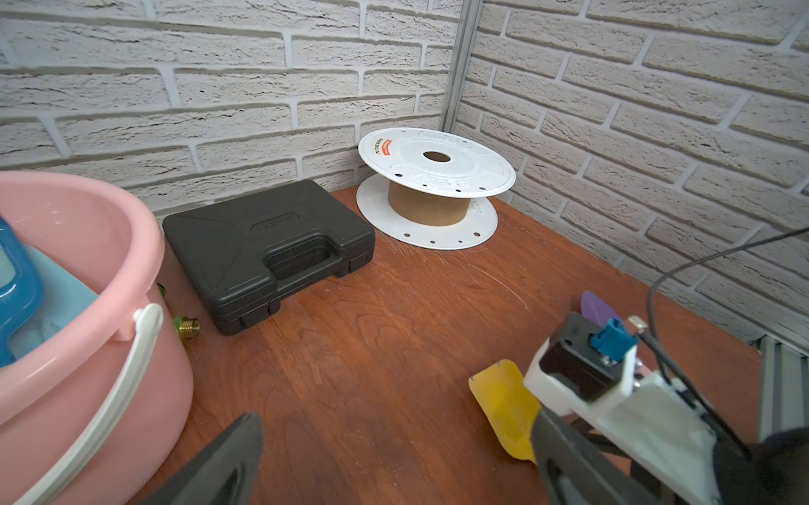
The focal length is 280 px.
end effector to the brass fitting seen at (188, 327) axial - 7.4 inches
the brass fitting seen at (188, 327) horizontal side vs hand - left
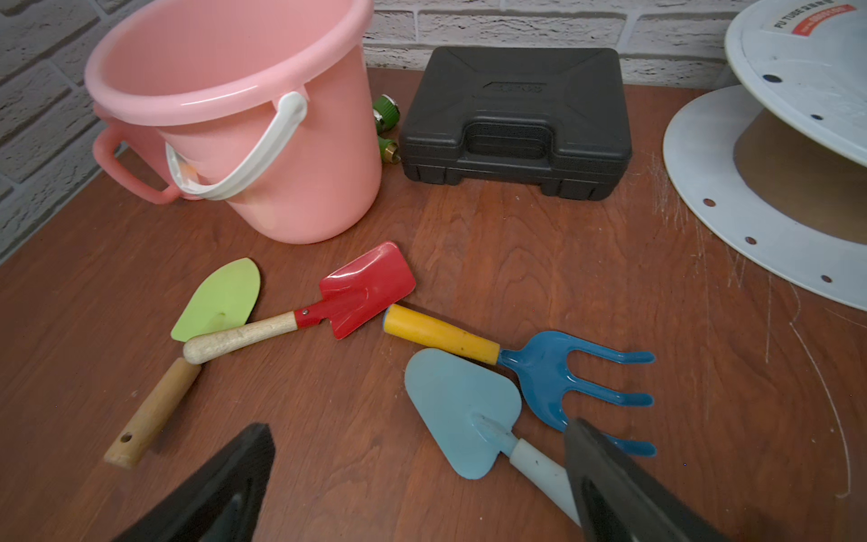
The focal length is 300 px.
end effector to the blue rake seen at (543, 371) axial - 4.9 inches
the blue rake seen at (543, 371) horizontal side vs hand - right
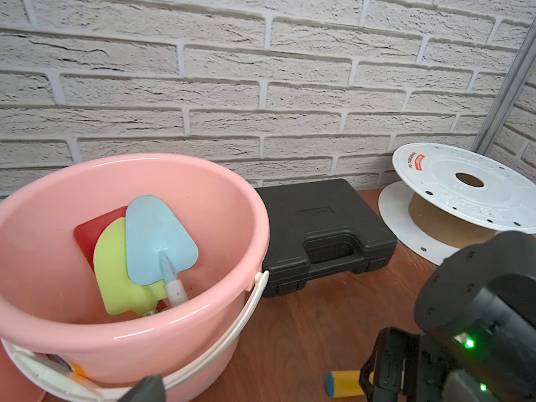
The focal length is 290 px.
end effector to the pink bucket seen at (29, 238) axial - 6.1 inches
the pale blue trowel seen at (157, 242) horizontal side vs hand - left
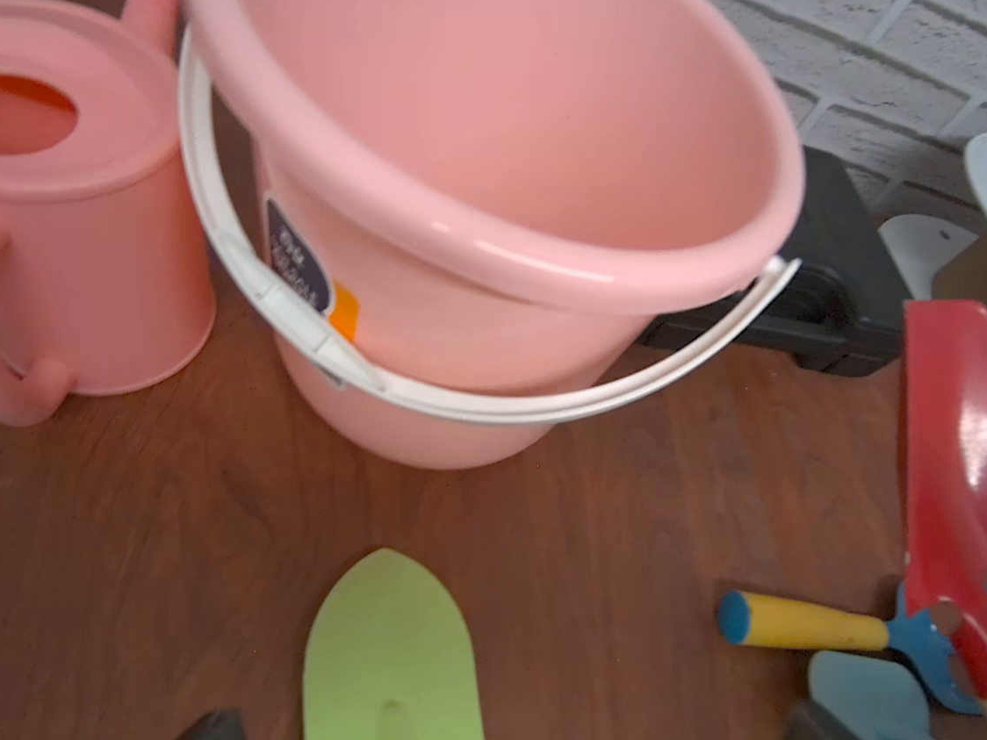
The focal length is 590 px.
end effector to the matte green trowel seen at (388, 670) axial - 4.5 inches
the matte green trowel horizontal side vs hand - left
